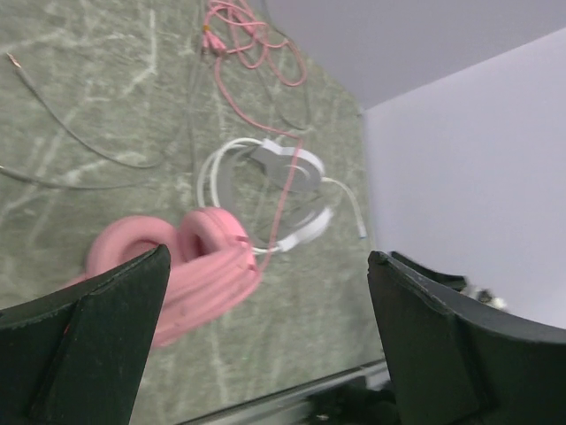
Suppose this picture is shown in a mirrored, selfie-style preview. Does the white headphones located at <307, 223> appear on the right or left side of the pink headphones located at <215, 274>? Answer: left
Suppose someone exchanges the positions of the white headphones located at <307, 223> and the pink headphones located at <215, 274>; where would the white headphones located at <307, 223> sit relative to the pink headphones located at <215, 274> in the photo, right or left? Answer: left
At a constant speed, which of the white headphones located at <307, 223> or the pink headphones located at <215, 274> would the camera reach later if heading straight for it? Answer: the white headphones
